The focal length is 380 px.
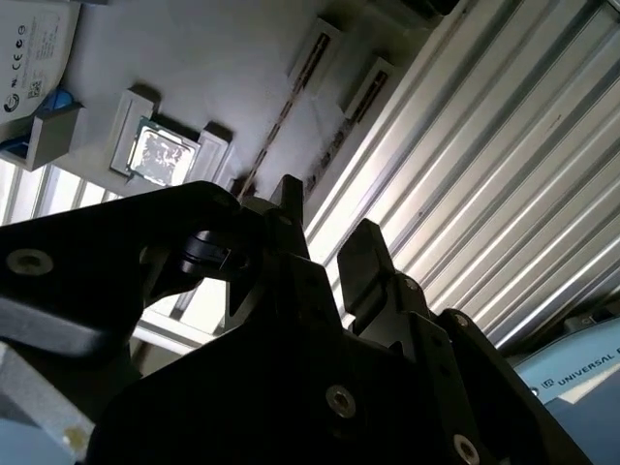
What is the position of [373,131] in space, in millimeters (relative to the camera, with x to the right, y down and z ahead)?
(41, -64, 244)

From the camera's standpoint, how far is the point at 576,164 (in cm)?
25.6

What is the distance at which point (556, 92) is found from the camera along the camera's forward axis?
233 mm

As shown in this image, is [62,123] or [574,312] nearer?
[62,123]

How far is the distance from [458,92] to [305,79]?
3.75 inches

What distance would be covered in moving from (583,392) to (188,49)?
391mm

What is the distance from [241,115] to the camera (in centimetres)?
23.1

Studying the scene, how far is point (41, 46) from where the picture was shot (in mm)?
184

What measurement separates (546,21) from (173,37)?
210mm

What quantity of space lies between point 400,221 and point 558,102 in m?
0.122

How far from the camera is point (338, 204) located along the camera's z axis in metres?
0.270

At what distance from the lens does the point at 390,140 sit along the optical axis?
247 mm

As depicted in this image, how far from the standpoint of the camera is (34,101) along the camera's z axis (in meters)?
0.200

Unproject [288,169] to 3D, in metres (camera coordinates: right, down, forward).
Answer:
(-0.013, -0.040, 0.248)

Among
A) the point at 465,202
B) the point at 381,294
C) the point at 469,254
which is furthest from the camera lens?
the point at 469,254

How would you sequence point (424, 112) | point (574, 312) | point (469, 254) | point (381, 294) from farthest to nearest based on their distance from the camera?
point (574, 312) > point (469, 254) > point (424, 112) > point (381, 294)

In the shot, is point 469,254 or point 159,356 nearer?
point 469,254

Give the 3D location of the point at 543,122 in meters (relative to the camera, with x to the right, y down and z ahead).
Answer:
(0.150, -0.069, 0.242)

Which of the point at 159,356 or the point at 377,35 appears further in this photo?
the point at 159,356

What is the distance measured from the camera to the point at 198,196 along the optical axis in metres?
0.104

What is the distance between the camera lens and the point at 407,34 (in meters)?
0.211

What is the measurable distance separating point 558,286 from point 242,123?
27.5 cm

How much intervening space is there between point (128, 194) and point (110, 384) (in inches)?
8.60
